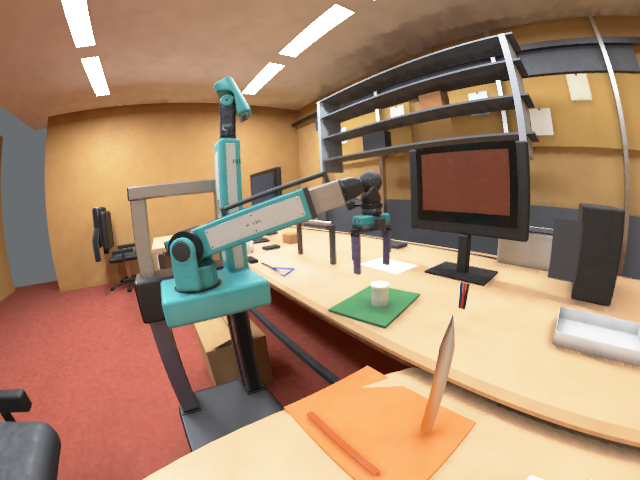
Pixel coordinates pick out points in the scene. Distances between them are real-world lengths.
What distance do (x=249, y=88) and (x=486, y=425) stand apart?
15.882ft

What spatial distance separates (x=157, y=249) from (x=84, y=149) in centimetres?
284.4

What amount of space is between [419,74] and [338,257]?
7.038 feet

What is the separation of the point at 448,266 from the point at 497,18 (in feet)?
9.15

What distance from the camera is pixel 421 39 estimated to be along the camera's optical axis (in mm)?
2348

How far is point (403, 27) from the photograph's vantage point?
214.3 centimetres

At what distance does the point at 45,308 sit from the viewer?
219.2 centimetres

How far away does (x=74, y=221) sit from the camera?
301.6 cm

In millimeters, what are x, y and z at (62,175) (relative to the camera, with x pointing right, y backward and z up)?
(-4448, -2758, 1114)

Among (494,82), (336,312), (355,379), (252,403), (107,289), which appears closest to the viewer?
(355,379)

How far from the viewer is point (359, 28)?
2.24 m

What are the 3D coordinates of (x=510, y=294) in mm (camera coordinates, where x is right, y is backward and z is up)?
(858, -923, -245)

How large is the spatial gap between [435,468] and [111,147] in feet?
17.29

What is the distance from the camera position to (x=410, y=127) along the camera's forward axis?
305.5 cm

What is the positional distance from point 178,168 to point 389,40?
3981mm

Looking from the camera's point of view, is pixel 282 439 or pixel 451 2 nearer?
pixel 282 439

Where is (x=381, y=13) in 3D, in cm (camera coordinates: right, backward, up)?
(64.7, -192.0, 238.4)

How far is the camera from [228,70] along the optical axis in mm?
3056

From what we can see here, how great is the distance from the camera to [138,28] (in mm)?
1542

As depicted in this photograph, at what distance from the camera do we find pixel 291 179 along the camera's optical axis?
547.7 centimetres

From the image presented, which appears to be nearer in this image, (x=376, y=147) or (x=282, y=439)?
(x=282, y=439)

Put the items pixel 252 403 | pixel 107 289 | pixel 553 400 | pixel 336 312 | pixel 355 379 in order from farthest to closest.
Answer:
pixel 107 289, pixel 252 403, pixel 336 312, pixel 355 379, pixel 553 400

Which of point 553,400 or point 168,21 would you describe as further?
point 168,21
